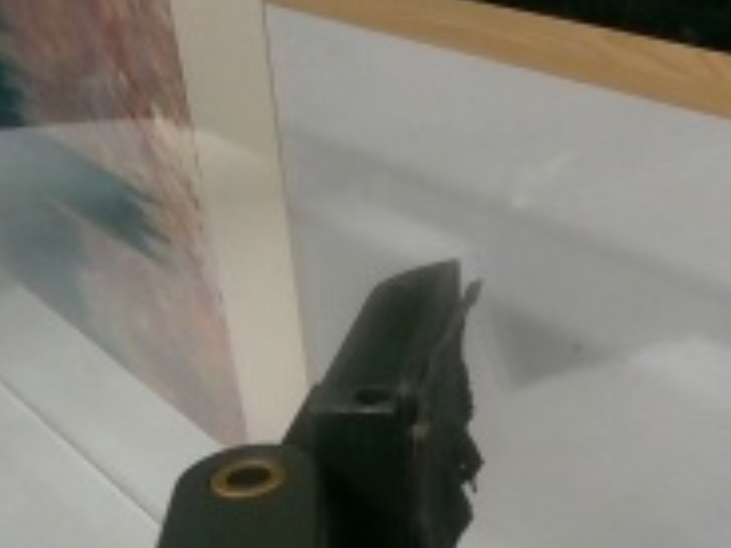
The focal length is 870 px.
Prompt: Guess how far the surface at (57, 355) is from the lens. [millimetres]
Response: Roughly 322 mm.

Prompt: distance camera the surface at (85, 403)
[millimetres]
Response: Roughly 298 mm.

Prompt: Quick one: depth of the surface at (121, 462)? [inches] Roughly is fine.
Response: Roughly 11 in.

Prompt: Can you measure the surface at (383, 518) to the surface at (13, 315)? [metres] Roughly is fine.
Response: Roughly 0.30 m.

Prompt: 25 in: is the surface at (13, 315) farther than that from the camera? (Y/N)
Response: N.

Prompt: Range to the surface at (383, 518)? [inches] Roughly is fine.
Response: Roughly 3 in.

